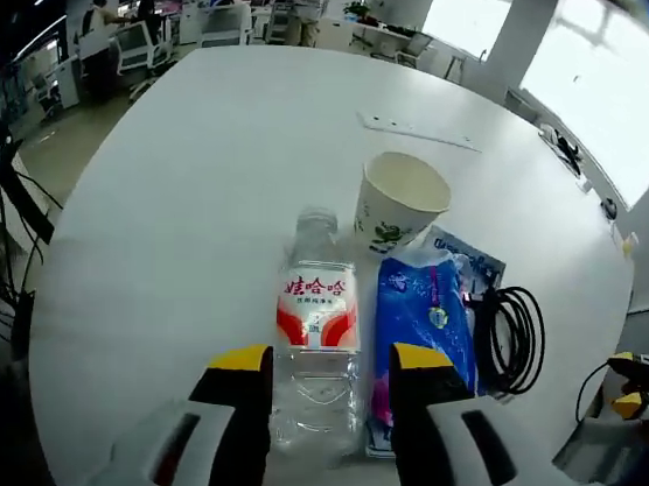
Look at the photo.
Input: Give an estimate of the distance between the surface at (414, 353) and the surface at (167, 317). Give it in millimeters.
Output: 178mm
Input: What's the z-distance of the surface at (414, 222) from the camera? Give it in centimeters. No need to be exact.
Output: 17cm
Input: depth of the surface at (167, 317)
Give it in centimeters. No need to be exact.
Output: 16cm
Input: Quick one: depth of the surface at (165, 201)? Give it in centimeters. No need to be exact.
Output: 22cm
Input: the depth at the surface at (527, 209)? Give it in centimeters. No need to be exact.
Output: 35cm
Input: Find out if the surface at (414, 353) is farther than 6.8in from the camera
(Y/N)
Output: N
